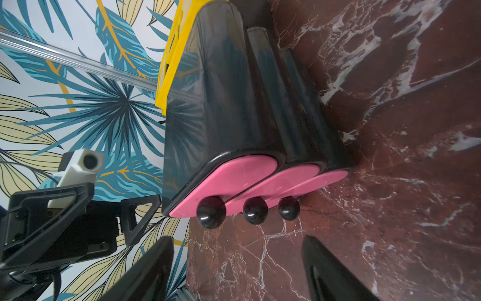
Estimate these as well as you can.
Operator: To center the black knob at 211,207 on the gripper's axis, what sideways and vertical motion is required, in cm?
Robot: left: 2.4 cm, then down: 2.8 cm
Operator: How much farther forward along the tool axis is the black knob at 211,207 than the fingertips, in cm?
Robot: approx. 5.4 cm
